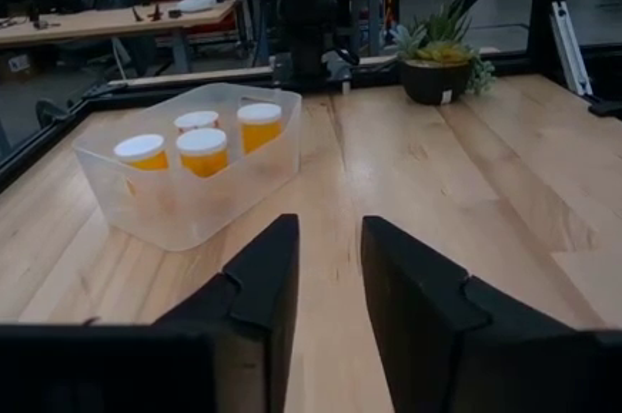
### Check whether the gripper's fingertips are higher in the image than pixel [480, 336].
Yes.

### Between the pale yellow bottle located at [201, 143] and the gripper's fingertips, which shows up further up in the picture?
The pale yellow bottle located at [201, 143].

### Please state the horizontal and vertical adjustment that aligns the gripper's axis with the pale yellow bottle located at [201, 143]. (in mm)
left 97, then down 72

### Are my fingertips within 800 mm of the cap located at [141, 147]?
Yes.

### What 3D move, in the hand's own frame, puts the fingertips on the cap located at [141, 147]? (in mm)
left 152, then down 76, then forward 302

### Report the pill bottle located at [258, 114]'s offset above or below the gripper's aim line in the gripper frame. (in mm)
down 59

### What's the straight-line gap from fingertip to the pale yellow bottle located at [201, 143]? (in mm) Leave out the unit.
327

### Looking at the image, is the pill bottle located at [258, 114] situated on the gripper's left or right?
left

